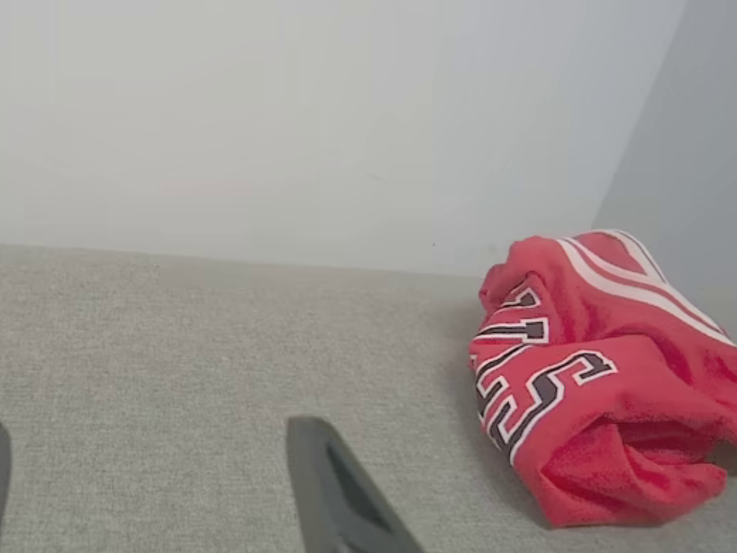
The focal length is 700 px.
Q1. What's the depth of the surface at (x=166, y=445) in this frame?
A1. 279 mm.

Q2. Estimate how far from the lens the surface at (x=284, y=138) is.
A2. 665 mm.

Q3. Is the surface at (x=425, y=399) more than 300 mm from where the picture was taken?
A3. Yep.

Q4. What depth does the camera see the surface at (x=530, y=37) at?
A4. 716 mm.

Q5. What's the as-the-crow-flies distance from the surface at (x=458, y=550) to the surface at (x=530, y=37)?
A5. 554 mm.

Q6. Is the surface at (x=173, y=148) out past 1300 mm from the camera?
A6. Nope.

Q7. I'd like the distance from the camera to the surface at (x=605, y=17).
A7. 734 mm.

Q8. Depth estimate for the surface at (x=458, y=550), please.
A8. 276 mm.

